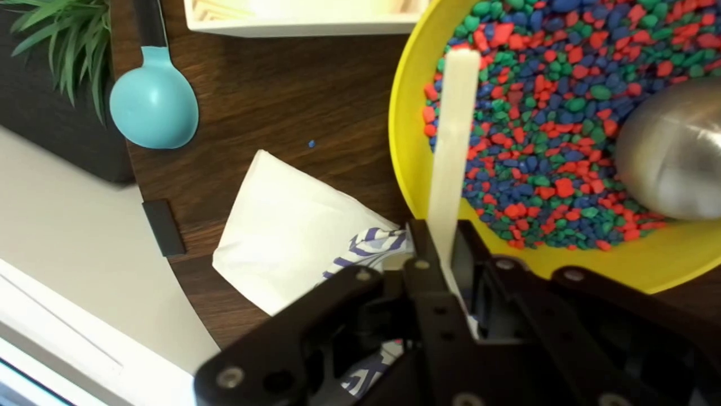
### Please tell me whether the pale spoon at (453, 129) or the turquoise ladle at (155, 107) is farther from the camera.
Looks like the turquoise ladle.

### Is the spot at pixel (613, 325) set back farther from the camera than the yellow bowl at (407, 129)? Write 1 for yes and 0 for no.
0

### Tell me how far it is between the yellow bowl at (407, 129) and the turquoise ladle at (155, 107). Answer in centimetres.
They're about 18.6 centimeters apart.

